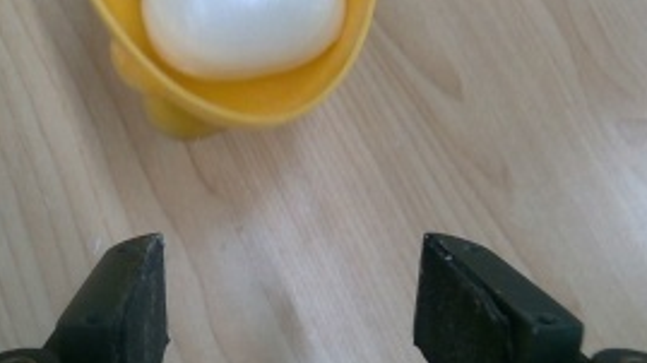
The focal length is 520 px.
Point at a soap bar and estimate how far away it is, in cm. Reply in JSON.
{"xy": [244, 15], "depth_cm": 12.0}
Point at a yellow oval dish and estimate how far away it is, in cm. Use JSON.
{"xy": [198, 106], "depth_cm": 11.8}
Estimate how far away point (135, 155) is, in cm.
16.4
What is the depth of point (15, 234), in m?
0.155
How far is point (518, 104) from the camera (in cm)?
18.4
